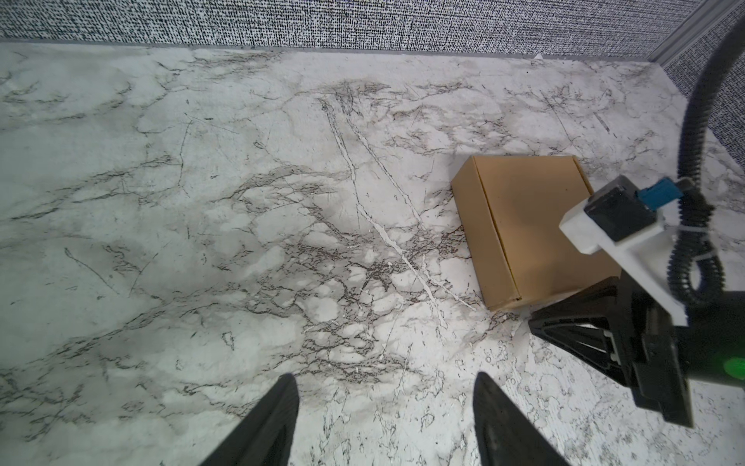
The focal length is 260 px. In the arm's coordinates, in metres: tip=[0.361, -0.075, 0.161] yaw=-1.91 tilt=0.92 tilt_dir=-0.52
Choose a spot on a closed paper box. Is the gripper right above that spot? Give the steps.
Closed paper box: pixel (532, 230)
Spot straight below the gripper: (343, 373)
Gap right in the picture ≈ 0.176 m
Gap up in the picture ≈ 0.119 m
Picture right, in the arm's axes = (cos(yaw), sin(yaw)) = (cos(-1.91), sin(-1.91)) = (-0.333, -0.943)
Picture up, in the arm's axes = (-sin(yaw), cos(yaw)) = (0.943, -0.333)
Move = gap right × picture right + gap up × picture up = 0.176 × (-0.333, -0.943) + 0.119 × (0.943, -0.333) = (0.054, -0.206) m
Goal = tip + move = (0.361, -0.075) + (0.054, -0.206) = (0.415, -0.281) m
Distance to move = √(0.054² + (-0.206)²) = 0.213 m
Lined up (within 0.02 m)? 0.213 ≥ 0.02, so no
